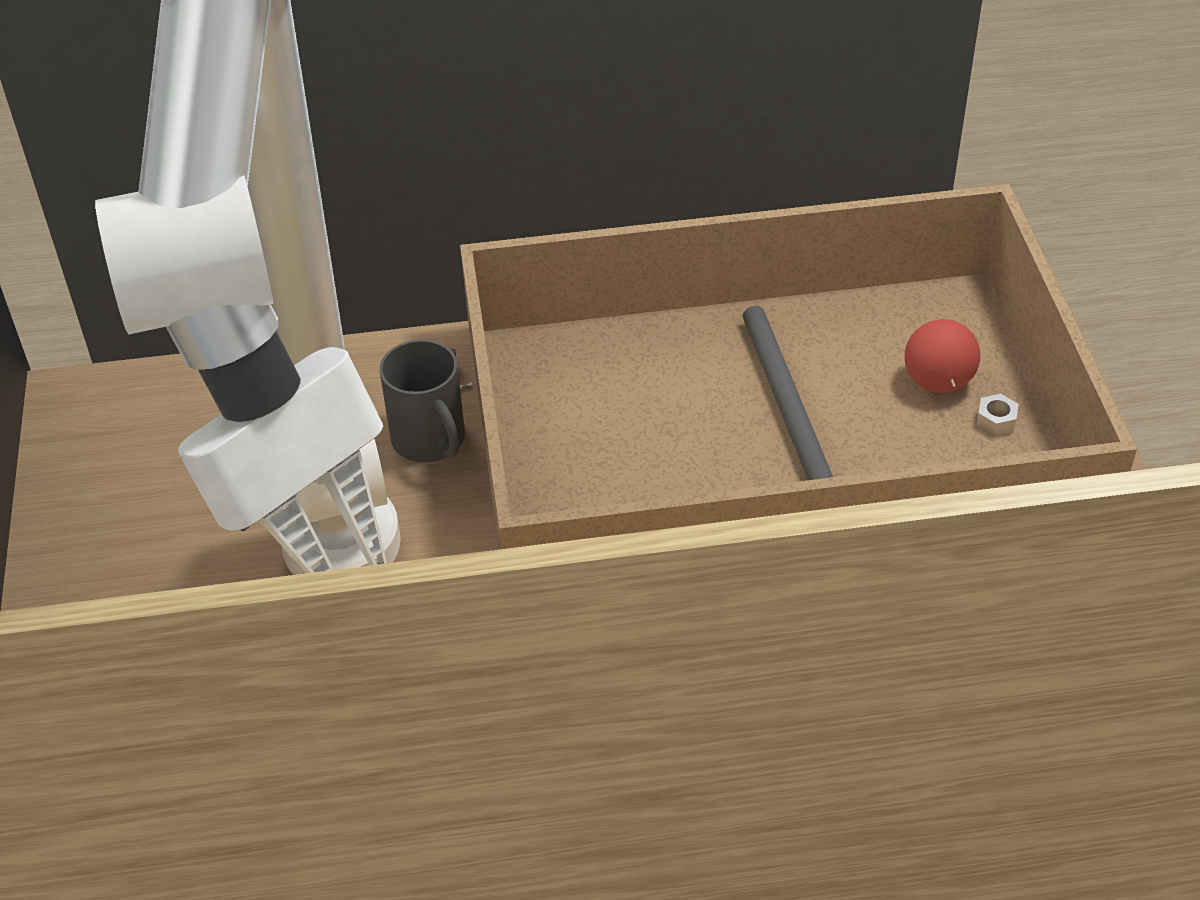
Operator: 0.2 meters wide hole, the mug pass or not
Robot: yes
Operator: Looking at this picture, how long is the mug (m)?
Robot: I'd guess 0.13 meters.
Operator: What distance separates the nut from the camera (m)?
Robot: Depth: 1.85 meters.
